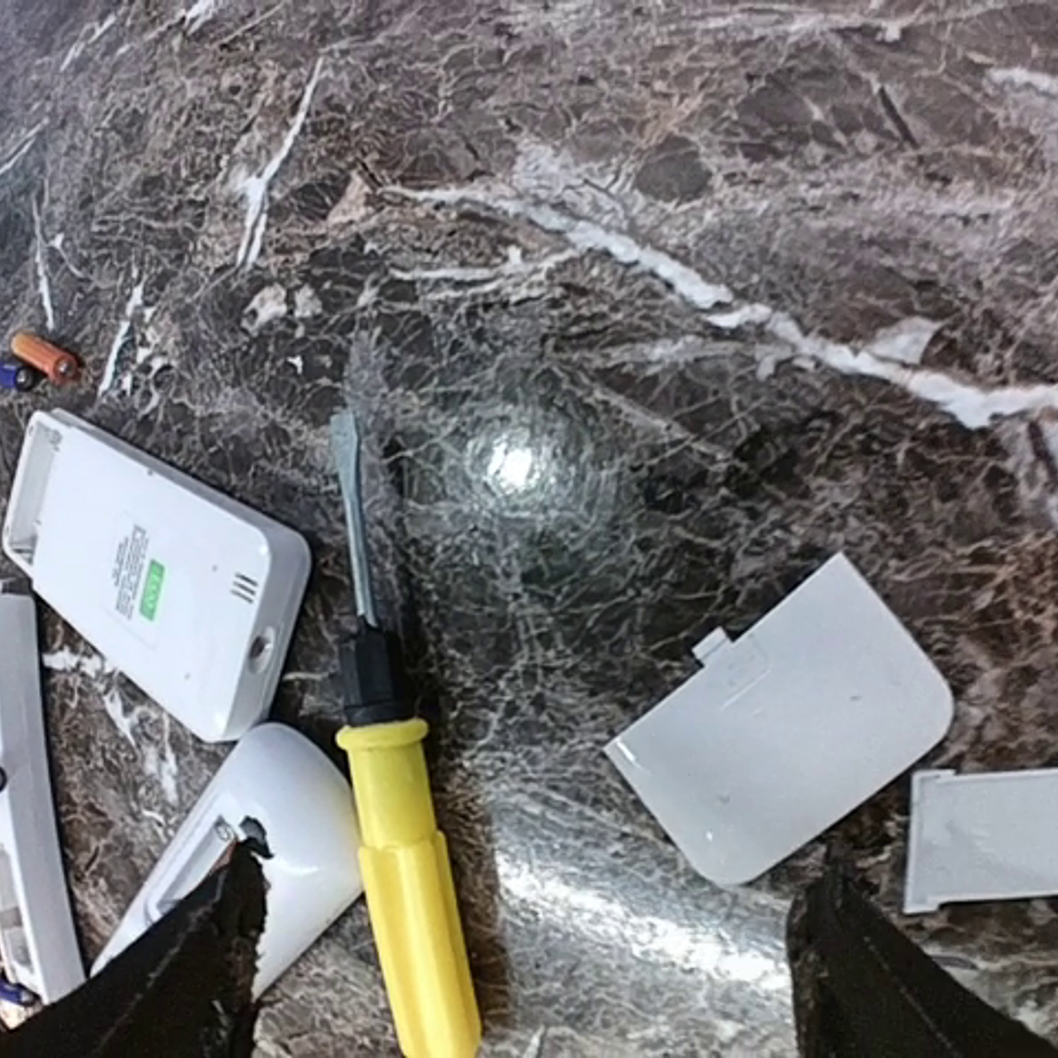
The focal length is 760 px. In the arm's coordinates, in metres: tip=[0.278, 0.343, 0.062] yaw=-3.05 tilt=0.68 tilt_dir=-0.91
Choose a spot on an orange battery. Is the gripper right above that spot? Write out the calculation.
Orange battery: pixel (62, 364)
Where the gripper would land: (628, 824)
Offset right in the image ~ -0.193 m
Offset up in the image ~ 0.124 m
Image right, in the arm's axes = (cos(yaw), sin(yaw)) = (cos(-3.05), sin(-3.05)) = (-0.996, -0.091)
Image up, in the arm's axes = (-sin(yaw), cos(yaw)) = (0.091, -0.996)
Move = offset right * image right + offset up * image up = -0.193 * (-0.996, -0.091) + 0.124 * (0.091, -0.996) = (0.204, -0.106) m
New position = tip + move = (0.278, 0.343) + (0.204, -0.106) = (0.482, 0.237) m
Length of the move = sqrt(0.204**2 + (-0.106)**2) = 0.230 m
Lined up (within 0.02 m)? 0.230 >= 0.02, so no
